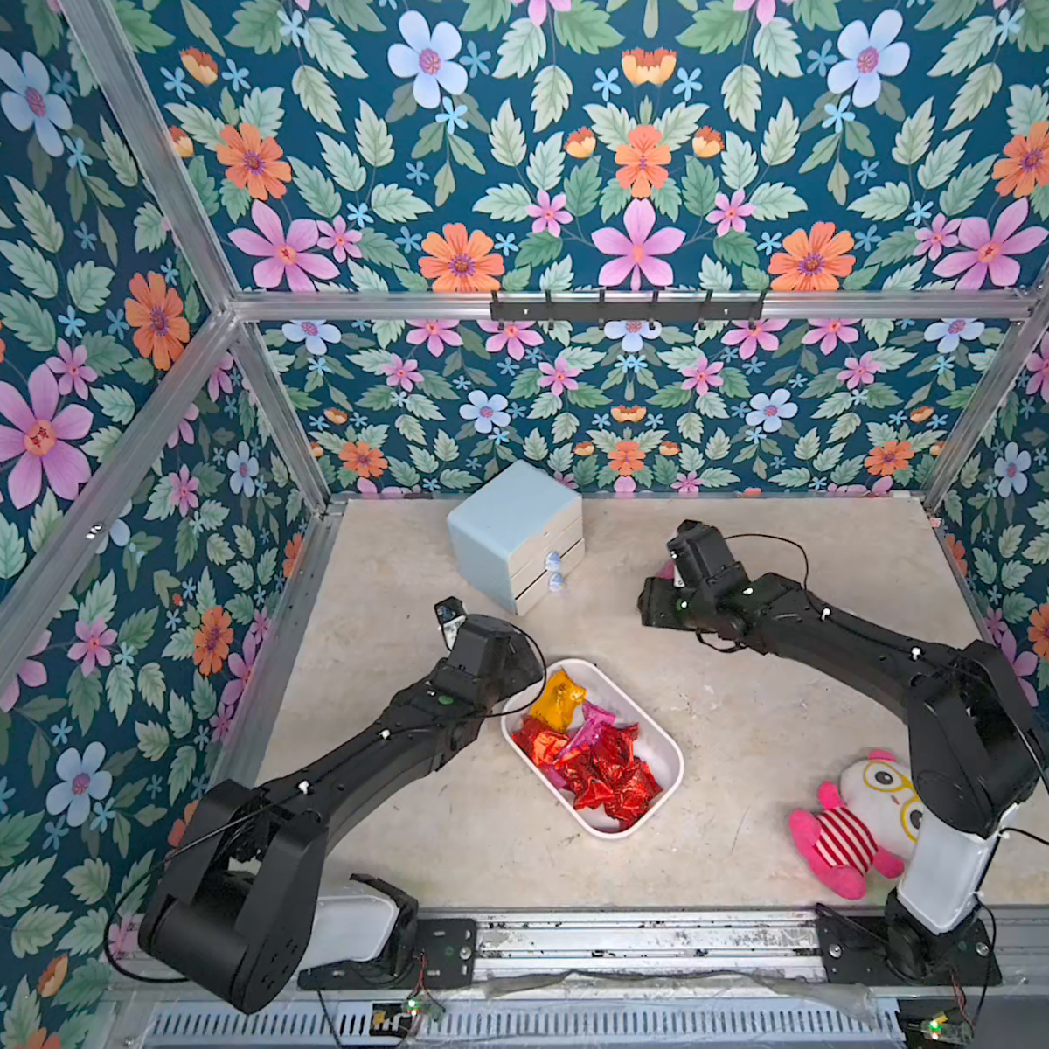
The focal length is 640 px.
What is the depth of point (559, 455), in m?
1.19
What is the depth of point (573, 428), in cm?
115.1
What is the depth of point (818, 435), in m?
1.17
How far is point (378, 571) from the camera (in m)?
1.12
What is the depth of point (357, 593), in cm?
109.3
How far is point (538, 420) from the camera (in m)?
1.14
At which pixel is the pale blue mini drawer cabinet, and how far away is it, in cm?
(522, 531), 97.8 cm
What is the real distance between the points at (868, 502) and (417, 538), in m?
0.86
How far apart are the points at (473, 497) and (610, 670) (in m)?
0.35
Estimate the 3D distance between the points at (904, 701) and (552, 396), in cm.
77.0
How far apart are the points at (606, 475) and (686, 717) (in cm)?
49.9
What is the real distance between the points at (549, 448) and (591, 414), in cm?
10.8
